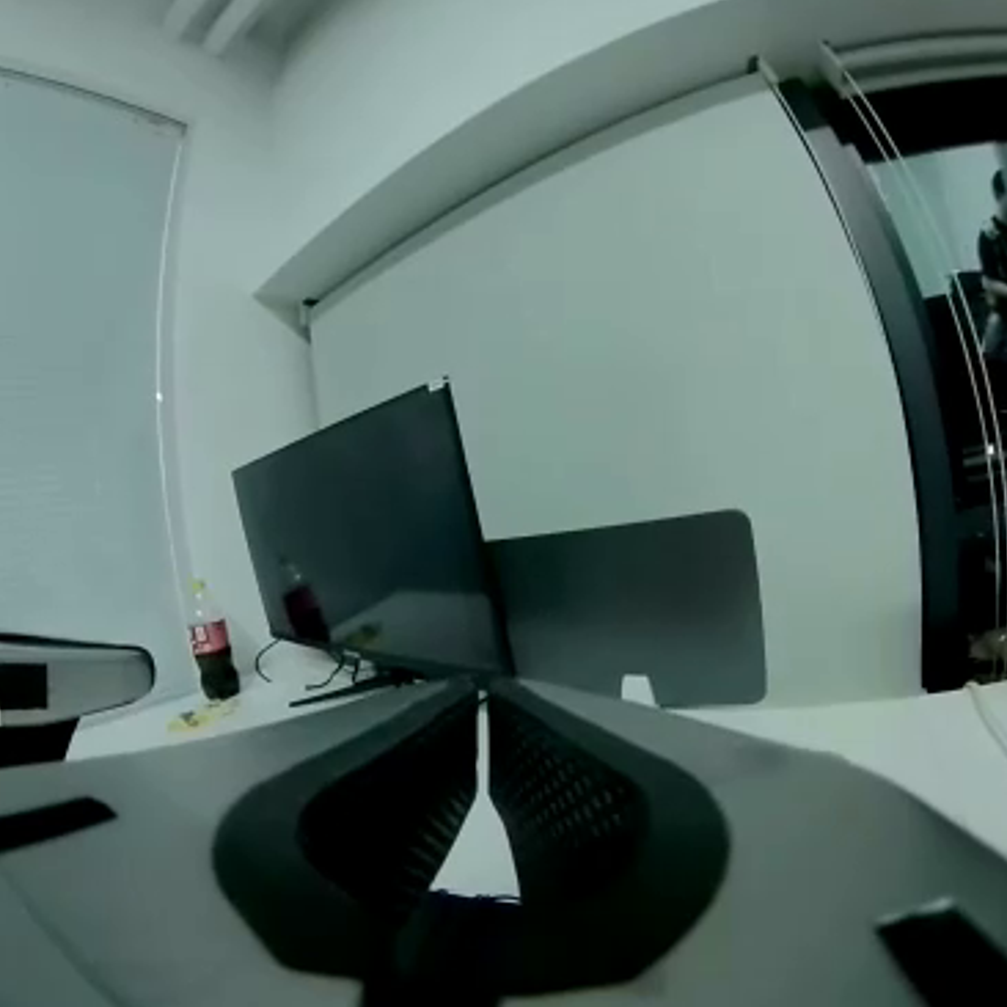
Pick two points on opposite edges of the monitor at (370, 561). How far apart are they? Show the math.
Physical size ≈ 36.7 cm
Endpoints: (338, 422), (394, 666)
Apparent size = √((394 − 338)² + (666 − 422)²) = 250 px
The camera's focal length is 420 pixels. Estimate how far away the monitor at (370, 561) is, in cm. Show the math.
Distance from the camera = focal length × physical size / apparent size = 420 × 36.7 / 250 = 61.7 cm
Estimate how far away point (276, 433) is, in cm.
112.1
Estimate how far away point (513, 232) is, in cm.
79.3
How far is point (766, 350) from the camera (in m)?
0.56
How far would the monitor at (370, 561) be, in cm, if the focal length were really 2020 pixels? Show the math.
Distance from the camera = focal length × physical size / apparent size = 2020 × 36.7 / 250 = 296.5 cm
